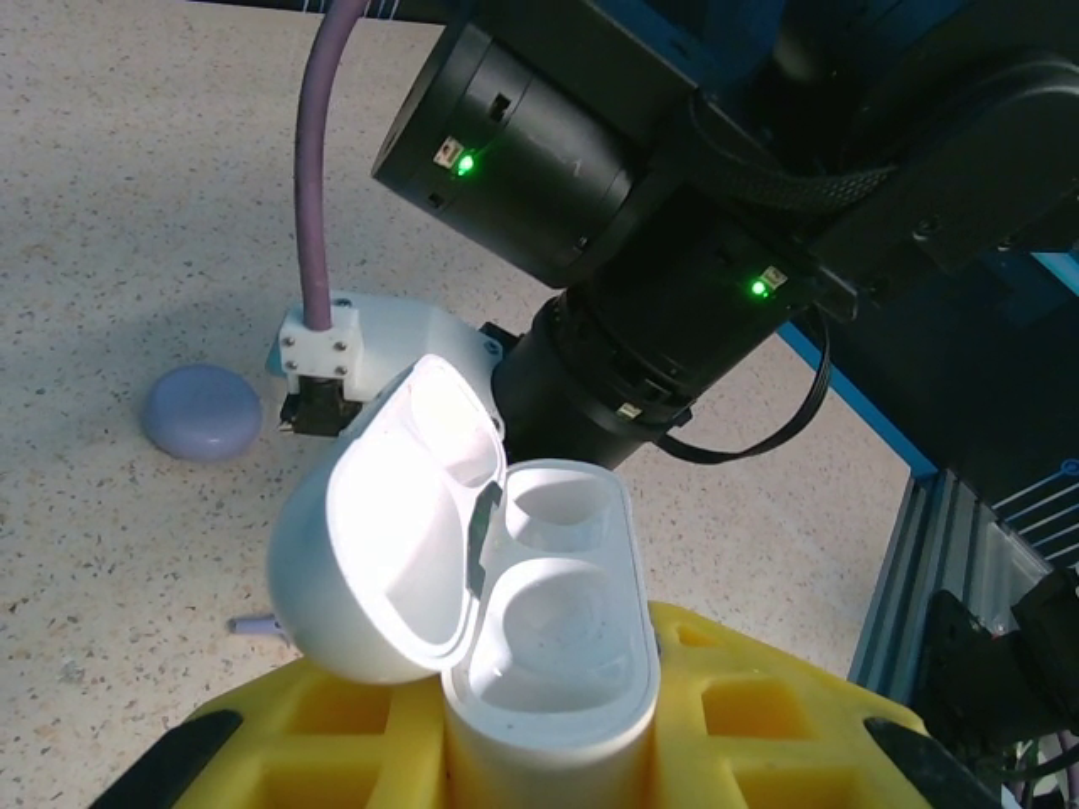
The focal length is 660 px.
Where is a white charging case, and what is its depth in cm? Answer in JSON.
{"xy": [425, 560], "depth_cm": 6.9}
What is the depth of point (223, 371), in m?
0.312
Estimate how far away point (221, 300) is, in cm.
36.0
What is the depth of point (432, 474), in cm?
7.9
